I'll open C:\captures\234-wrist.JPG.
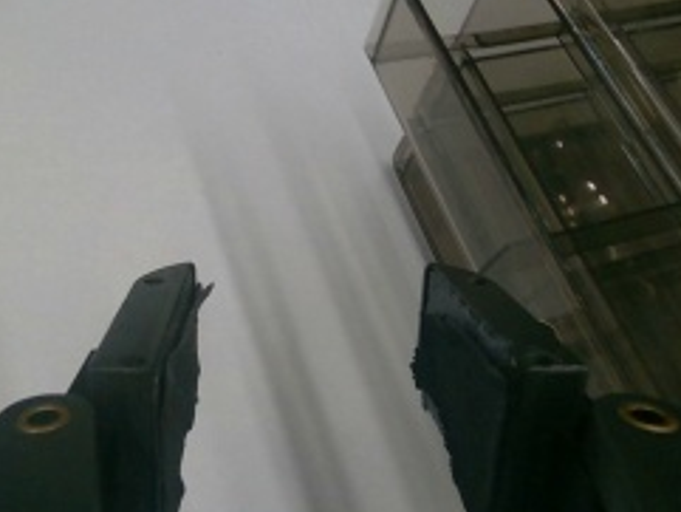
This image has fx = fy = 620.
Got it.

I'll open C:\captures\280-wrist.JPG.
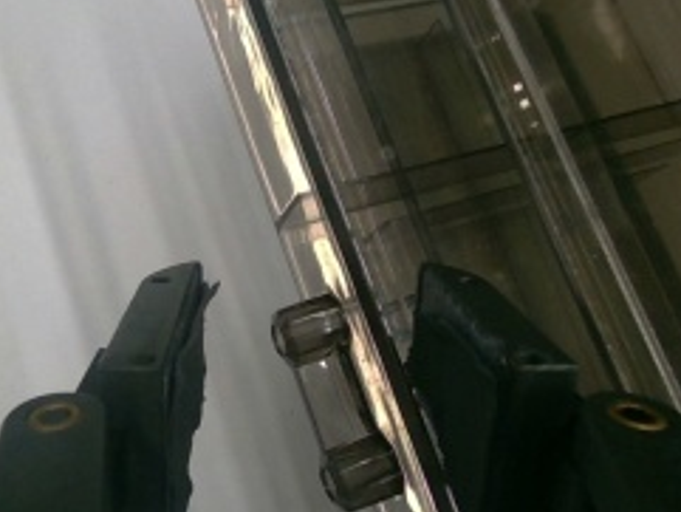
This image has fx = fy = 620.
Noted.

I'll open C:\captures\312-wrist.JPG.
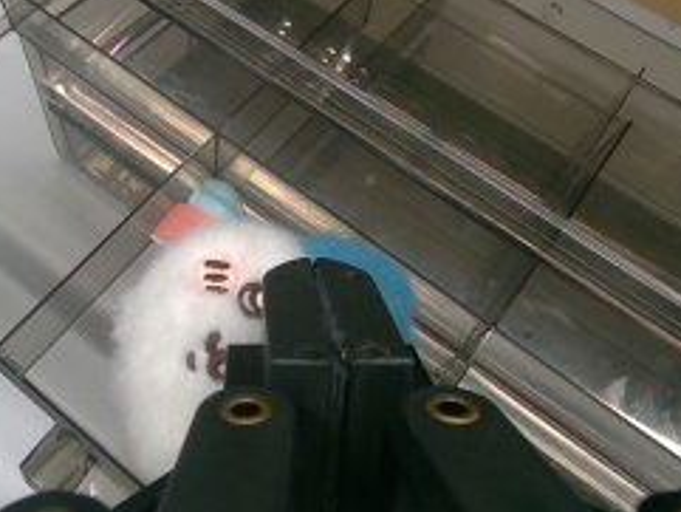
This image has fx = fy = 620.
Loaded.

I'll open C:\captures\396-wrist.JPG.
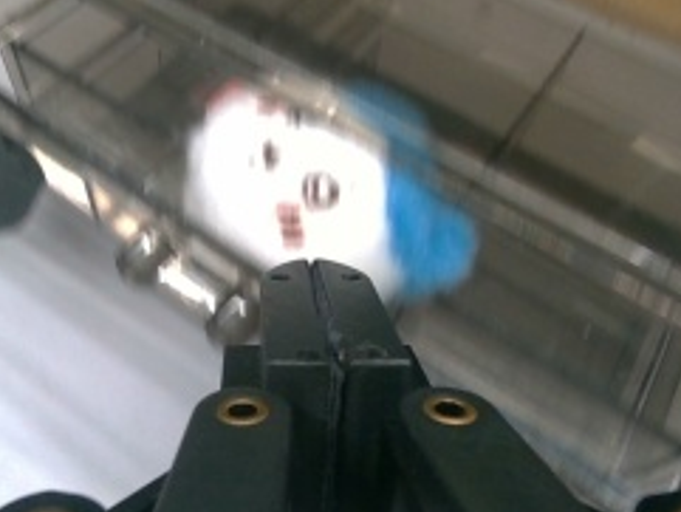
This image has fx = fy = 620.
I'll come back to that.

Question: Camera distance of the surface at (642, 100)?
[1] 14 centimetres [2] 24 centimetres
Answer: [2] 24 centimetres

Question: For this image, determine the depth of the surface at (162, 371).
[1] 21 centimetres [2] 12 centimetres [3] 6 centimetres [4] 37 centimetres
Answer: [1] 21 centimetres

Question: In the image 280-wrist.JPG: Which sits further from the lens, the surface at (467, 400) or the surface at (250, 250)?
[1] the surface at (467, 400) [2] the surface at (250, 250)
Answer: [2] the surface at (250, 250)

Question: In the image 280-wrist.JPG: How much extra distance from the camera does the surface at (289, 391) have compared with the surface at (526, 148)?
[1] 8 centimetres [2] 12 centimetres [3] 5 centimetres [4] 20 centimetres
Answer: [1] 8 centimetres

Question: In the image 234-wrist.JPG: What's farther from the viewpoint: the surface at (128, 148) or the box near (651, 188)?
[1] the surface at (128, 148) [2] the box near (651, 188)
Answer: [1] the surface at (128, 148)

